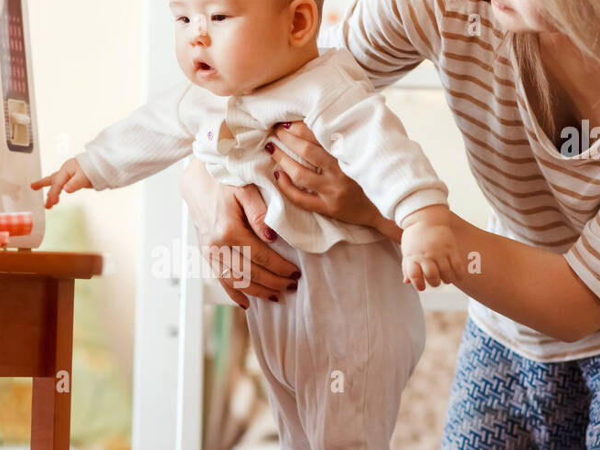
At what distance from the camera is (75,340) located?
8.84 feet

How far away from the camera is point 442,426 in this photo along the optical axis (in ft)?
8.42

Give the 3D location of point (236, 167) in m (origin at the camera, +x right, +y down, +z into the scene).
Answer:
(-0.07, -0.06, 1.25)

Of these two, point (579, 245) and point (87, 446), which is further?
point (87, 446)

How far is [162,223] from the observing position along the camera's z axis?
2131 millimetres

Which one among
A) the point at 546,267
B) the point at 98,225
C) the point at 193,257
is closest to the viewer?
the point at 546,267

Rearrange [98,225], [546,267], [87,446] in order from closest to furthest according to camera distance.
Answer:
1. [546,267]
2. [87,446]
3. [98,225]

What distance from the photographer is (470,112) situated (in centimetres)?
129

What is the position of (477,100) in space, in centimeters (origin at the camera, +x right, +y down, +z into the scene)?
(20, -14, 128)

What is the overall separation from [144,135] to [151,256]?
2.75 ft

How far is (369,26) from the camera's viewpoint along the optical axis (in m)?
1.34

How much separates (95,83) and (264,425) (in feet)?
3.51

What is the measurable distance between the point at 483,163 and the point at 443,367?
1.32m

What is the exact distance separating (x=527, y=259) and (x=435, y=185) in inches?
5.5

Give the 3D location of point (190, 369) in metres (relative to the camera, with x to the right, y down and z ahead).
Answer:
(-0.20, 0.27, 2.05)

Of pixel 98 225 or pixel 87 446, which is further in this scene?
pixel 98 225

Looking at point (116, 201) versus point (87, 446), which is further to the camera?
point (116, 201)

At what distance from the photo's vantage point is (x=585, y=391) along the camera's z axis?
1.36m

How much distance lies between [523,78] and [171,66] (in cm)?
101

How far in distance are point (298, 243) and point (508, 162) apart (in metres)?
0.26

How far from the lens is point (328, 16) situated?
218 centimetres

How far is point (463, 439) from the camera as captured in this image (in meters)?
1.42

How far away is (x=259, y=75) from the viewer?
120 centimetres
